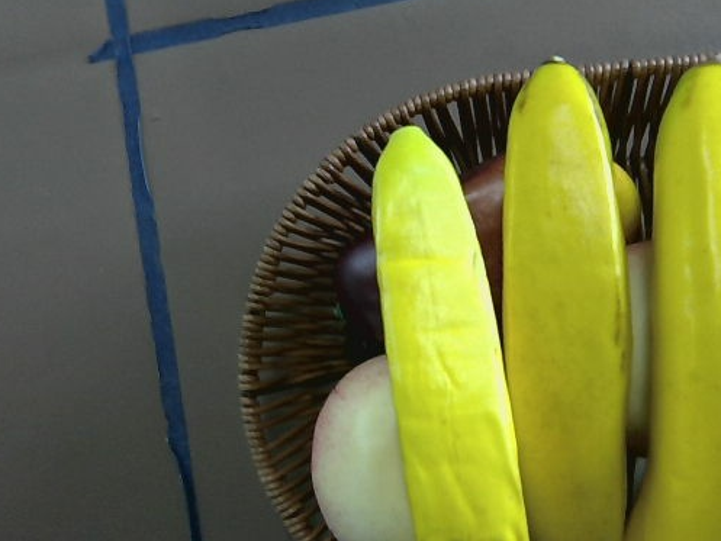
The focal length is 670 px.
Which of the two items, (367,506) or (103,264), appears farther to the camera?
(103,264)

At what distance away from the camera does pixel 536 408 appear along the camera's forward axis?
0.203 m

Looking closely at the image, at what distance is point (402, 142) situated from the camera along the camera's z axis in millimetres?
227

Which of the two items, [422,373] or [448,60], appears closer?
[422,373]

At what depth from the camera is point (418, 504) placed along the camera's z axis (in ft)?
0.656

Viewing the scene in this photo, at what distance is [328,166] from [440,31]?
9.3 centimetres

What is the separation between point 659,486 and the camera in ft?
0.654

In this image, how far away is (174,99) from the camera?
319 millimetres

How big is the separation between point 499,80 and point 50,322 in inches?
9.42

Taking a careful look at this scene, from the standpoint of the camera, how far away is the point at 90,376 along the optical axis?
0.330 m

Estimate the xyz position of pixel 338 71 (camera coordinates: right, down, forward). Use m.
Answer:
(-0.010, -0.093, 0.309)

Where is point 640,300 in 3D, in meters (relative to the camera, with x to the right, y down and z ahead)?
(0.090, 0.010, 0.215)

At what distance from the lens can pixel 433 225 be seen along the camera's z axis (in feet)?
0.679

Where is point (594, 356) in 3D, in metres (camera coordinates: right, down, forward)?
(0.069, 0.025, 0.198)

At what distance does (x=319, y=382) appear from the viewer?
11.67 inches

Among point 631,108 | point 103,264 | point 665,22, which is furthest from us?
point 103,264

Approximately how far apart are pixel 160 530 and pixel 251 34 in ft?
0.786

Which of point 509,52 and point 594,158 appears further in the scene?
point 509,52

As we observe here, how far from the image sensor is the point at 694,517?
0.191 m

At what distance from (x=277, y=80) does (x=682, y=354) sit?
0.694ft

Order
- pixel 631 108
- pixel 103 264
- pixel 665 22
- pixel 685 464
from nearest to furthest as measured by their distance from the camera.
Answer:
pixel 685 464
pixel 631 108
pixel 665 22
pixel 103 264

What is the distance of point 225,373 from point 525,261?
0.171 metres

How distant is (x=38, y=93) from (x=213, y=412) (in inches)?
6.95
